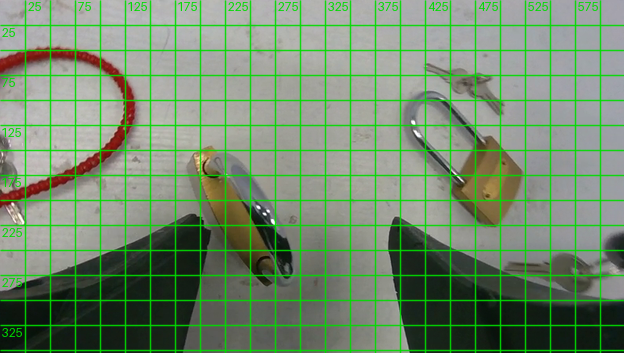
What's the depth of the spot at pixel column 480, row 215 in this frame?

Depth: 10.4 in.

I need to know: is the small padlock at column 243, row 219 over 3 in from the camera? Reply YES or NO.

YES

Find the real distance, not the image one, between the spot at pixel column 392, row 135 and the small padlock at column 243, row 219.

Roughly 5.5 in.

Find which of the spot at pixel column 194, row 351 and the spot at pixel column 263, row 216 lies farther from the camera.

It would be the spot at pixel column 194, row 351.

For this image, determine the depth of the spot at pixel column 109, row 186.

It's roughly 6.8 in from the lens.

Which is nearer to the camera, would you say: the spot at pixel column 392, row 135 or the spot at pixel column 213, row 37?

The spot at pixel column 213, row 37, I think.

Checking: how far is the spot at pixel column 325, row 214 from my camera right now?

It's roughly 8.6 in from the lens.

